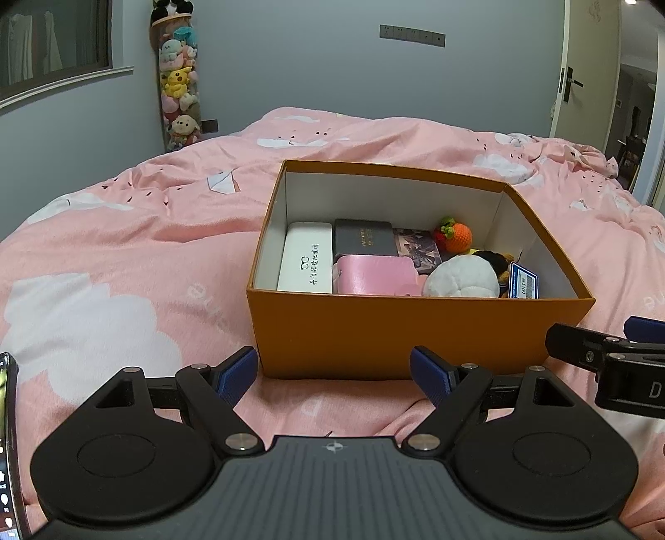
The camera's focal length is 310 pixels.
Depth check: which is nearer the camera, the orange cardboard box at (415, 328) or the blue card pack at (523, 282)? Answer in JSON. Answer: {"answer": "orange cardboard box"}
How do the dark flat case at (363, 239) and the white plush at (461, 280) compare, which is closer to the camera? Answer in JSON. Answer: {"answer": "white plush"}
Can you tell how far the pink wallet at (374, 276) is from the camera? Answer in centimetres. Answer in JSON. Answer: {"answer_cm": 28.3}
What is the distance between the camera and the pink duvet at (124, 257)? Answer in centimetres. Answer in JSON. Answer: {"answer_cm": 23.0}
For this image, determine the depth of the spot at pixel (163, 99). Answer in centimetres. Answer in JSON. Answer: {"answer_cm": 145.5}
Depth check: is the spot at pixel (322, 152) in front of the spot at pixel (292, 67) from the camera's point of view? Answer in JSON. Answer: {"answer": true}
